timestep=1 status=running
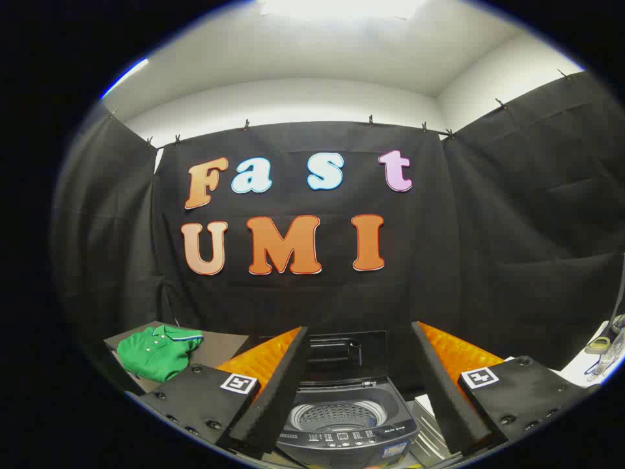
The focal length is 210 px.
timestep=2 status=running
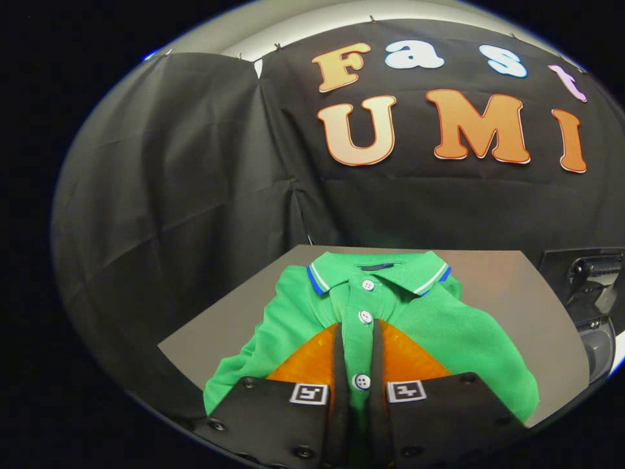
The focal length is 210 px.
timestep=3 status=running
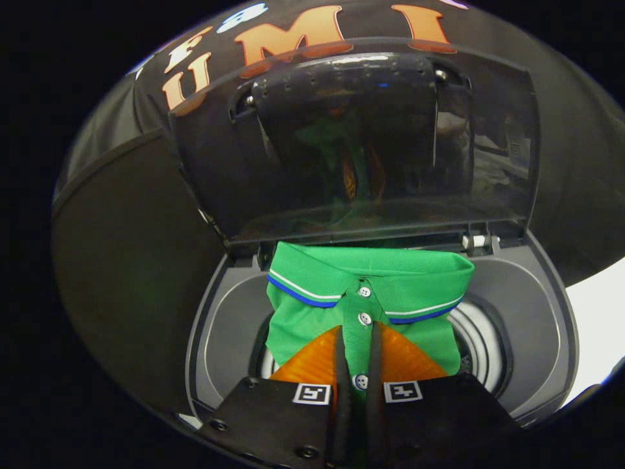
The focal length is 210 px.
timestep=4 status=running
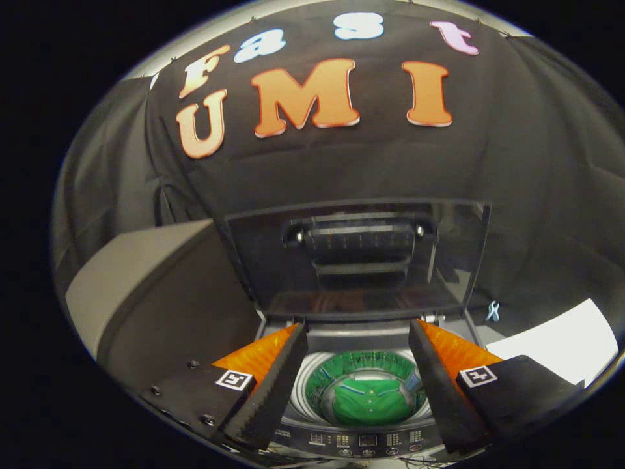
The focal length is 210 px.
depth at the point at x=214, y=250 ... 31.2 cm
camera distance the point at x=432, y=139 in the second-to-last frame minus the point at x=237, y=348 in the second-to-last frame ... -5.9 cm
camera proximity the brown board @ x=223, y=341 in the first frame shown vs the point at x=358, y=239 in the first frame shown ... the brown board @ x=223, y=341 in the first frame shown
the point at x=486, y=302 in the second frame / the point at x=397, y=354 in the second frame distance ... 16.6 cm
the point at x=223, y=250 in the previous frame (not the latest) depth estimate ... 27.6 cm
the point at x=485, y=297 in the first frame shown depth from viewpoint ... 76.7 cm
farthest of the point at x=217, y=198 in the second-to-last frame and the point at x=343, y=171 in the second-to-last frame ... the point at x=217, y=198 in the second-to-last frame
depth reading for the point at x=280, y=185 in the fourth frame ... 78.6 cm
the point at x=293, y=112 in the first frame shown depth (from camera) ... 157.0 cm
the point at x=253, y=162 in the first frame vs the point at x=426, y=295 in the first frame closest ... the point at x=426, y=295 in the first frame
